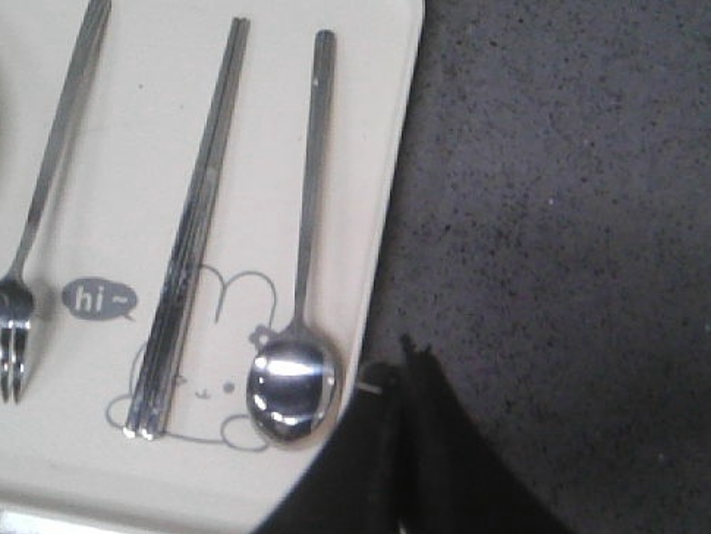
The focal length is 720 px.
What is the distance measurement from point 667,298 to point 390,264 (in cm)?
11.5

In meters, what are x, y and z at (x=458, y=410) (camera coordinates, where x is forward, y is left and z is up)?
(0.097, -0.014, -0.019)

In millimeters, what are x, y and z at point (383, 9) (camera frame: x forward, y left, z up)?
(327, -13, 119)

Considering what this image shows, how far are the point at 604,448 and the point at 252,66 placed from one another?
0.22m

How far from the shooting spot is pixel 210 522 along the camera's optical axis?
0.943ft

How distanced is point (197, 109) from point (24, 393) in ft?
0.45

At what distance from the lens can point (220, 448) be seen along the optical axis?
0.29 m

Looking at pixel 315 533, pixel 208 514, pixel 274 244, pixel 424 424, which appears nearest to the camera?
pixel 315 533

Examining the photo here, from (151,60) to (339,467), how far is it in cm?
28.8

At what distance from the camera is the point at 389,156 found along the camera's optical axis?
0.997 feet

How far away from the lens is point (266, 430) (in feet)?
0.96

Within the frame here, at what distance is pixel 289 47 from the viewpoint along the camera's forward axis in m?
0.33

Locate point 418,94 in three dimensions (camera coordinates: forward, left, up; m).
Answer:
(0.321, -0.028, 0.078)

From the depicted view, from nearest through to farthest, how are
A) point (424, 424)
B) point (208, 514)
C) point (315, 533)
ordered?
point (315, 533)
point (424, 424)
point (208, 514)

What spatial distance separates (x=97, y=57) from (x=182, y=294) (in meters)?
0.12

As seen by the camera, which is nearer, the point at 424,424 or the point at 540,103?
the point at 424,424

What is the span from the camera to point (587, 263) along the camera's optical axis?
0.983 ft

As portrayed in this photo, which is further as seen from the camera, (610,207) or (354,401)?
(610,207)

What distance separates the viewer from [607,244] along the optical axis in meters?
0.30

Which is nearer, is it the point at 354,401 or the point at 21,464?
the point at 354,401

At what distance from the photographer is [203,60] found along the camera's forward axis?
1.080ft

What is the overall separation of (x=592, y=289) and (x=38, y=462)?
9.16 inches

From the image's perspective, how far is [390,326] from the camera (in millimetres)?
301
